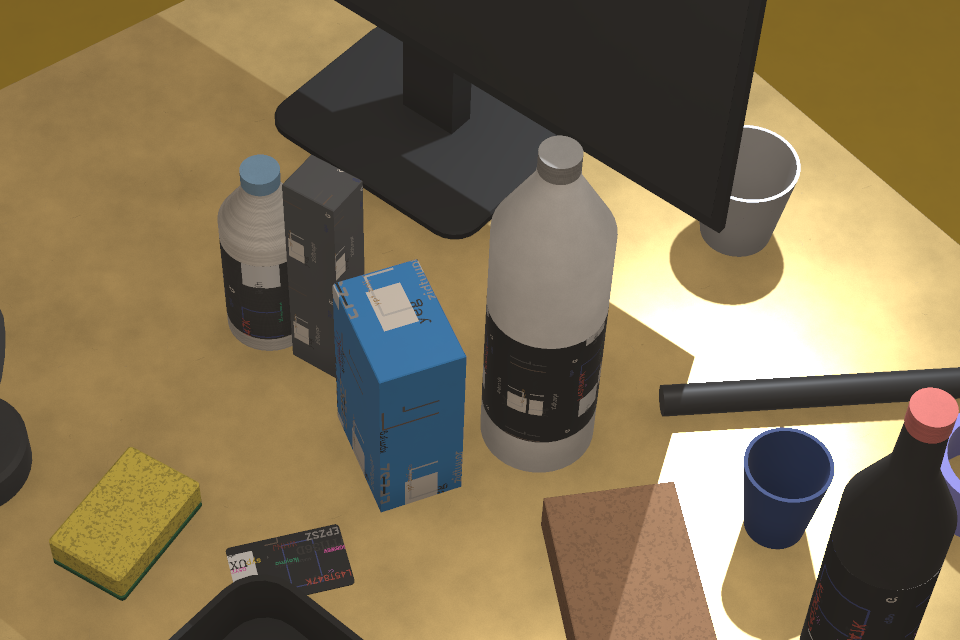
Now determine: the bottle at x=889, y=534 or the monitor at x=552, y=69, which is farther from the camera?

That's the monitor.

Camera distance of the card at x=297, y=559?

Depth: 1.6 meters.

how far the bottle at x=889, y=534 from the card at x=297, y=559

0.4 meters or so.

Find the difference in distance from the camera, the spot at x=619, y=128 versus the spot at x=858, y=532.

It's 0.3 meters deeper.

Let me know the depth of the spot at x=70, y=188.

The camera is 1.8 meters from the spot at x=70, y=188.

3 meters: is the spot at x=573, y=235 farther than that from the camera?

nope

